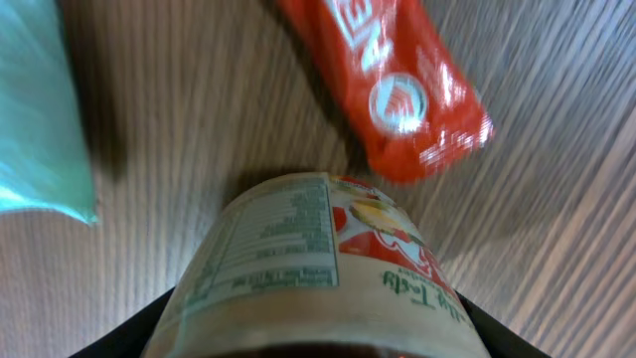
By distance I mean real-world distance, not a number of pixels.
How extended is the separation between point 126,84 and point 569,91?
0.400ft

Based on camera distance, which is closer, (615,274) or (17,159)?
(17,159)

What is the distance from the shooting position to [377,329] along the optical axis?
52mm

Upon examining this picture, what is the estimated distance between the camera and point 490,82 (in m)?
0.085

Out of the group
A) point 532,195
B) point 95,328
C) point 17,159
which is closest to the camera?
point 17,159

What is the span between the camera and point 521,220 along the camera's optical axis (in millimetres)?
98

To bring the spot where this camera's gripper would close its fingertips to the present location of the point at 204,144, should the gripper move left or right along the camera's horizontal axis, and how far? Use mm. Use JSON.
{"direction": "left", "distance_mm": 33}

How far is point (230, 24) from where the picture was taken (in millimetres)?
85

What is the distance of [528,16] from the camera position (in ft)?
0.262

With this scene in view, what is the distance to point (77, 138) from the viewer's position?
8.7cm

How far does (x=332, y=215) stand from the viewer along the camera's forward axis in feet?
0.244

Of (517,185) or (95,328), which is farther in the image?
(95,328)

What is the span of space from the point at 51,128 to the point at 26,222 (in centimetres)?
5.2

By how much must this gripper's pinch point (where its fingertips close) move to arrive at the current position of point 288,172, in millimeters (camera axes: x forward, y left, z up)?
(3, 8, 36)

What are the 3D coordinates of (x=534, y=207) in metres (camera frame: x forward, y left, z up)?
(0.097, -0.066, -0.009)

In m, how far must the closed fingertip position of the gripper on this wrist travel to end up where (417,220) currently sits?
0.039

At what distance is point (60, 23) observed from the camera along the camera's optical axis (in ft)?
0.272

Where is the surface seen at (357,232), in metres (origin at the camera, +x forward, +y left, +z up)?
(0.071, -0.009, -0.012)

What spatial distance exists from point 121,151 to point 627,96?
14.3cm

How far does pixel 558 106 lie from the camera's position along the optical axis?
87mm

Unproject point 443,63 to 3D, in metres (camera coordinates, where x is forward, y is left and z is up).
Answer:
(0.079, -0.032, 0.028)

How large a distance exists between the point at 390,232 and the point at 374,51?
0.141ft

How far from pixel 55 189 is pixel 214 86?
49 mm

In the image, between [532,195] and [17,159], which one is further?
[532,195]

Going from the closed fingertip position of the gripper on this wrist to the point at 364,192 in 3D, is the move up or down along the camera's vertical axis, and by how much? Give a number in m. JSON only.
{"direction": "up", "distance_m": 0.031}

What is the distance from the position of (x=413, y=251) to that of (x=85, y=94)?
100 mm

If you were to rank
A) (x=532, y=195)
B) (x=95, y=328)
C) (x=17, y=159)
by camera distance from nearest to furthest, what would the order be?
(x=17, y=159) → (x=532, y=195) → (x=95, y=328)
